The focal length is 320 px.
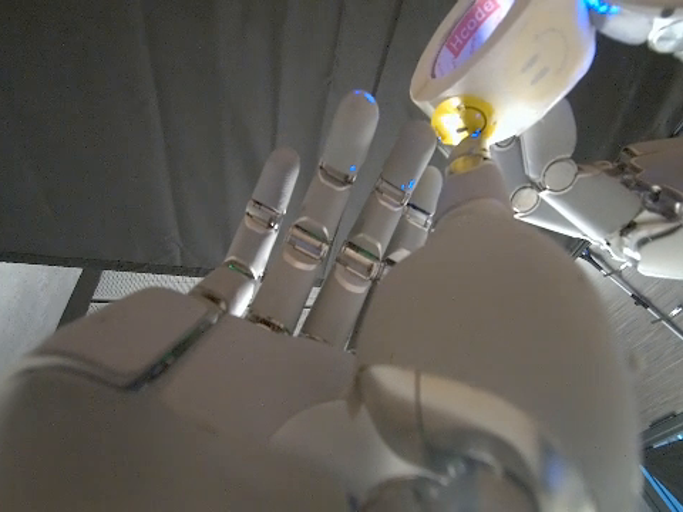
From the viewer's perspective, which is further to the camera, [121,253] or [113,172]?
[121,253]

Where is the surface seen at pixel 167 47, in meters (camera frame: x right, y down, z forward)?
(-0.276, -0.304, 0.508)

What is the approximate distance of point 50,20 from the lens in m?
0.466

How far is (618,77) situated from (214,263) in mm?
1003

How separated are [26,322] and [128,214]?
809mm

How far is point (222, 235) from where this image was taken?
75.3 centimetres

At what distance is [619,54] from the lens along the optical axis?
0.674 m

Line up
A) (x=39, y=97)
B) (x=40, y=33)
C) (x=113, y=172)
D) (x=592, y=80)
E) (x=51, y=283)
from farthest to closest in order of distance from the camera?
(x=51, y=283), (x=592, y=80), (x=113, y=172), (x=39, y=97), (x=40, y=33)

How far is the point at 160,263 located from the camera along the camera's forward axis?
77.6 cm

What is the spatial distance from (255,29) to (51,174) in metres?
0.463

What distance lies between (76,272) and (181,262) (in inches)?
41.84

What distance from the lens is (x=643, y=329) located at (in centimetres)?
212.8

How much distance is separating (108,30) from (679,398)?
3.563 metres

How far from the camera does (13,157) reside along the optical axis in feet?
1.875

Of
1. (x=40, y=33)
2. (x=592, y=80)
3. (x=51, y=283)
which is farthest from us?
(x=51, y=283)

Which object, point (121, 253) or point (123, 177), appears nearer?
point (123, 177)

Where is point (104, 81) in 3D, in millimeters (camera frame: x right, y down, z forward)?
(-387, -262, 522)

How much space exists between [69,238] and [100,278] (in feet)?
3.334

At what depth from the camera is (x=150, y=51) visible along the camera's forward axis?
0.508 meters

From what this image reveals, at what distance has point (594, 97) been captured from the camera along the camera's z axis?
72.2cm

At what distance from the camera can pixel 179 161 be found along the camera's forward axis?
625mm

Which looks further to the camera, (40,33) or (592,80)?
(592,80)

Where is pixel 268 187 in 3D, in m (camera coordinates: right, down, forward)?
(-0.030, -0.026, 0.132)
